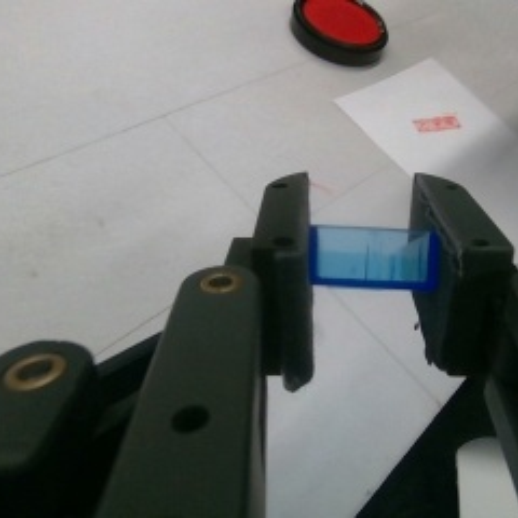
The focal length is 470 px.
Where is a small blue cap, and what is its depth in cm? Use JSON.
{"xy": [374, 257], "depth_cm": 9.7}
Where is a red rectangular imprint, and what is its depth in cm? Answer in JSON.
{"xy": [434, 124], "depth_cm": 30.8}
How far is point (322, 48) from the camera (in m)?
0.31
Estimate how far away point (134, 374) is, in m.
0.07
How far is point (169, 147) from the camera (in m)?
0.23
